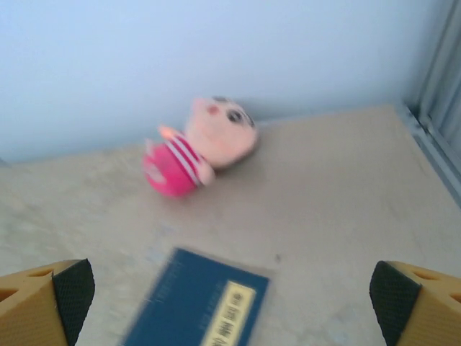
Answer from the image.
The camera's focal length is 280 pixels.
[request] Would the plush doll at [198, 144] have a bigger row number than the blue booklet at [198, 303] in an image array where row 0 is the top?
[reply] no
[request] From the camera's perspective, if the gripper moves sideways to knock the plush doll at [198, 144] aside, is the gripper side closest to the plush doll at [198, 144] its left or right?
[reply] left
